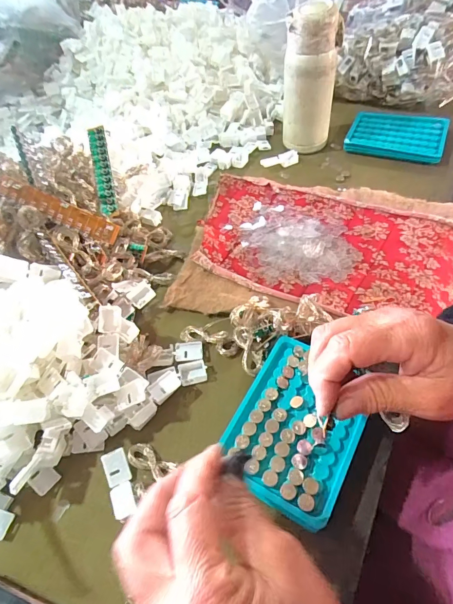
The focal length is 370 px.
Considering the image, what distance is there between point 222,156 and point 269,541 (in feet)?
1.685

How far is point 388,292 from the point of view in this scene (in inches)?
15.24

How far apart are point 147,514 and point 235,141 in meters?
0.542

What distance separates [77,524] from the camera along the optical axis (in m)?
0.298

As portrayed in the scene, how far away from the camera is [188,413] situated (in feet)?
1.126

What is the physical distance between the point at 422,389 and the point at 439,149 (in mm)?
419

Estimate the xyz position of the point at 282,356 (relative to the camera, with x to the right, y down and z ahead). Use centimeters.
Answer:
(5.2, 5.1, 34.6)

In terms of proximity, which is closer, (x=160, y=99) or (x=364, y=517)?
(x=364, y=517)

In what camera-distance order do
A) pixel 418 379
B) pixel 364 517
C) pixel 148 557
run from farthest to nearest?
pixel 364 517 > pixel 418 379 > pixel 148 557

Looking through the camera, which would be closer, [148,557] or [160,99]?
[148,557]

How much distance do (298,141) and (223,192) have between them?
143mm

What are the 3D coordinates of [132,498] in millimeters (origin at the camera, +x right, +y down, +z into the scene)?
(-74, 156, 295)

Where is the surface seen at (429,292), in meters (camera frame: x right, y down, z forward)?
(0.209, -0.010, 0.383)

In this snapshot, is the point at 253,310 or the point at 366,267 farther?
the point at 366,267

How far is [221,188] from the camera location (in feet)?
1.708

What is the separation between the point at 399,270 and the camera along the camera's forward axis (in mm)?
403

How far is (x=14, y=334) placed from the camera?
0.328 metres

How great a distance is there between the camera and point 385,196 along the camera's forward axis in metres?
0.461

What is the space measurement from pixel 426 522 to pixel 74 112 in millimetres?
746

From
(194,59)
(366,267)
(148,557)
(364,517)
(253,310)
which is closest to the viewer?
(148,557)

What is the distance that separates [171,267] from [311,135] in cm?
28.8

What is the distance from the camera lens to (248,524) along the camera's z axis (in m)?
0.192

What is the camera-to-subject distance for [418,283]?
38.8 cm
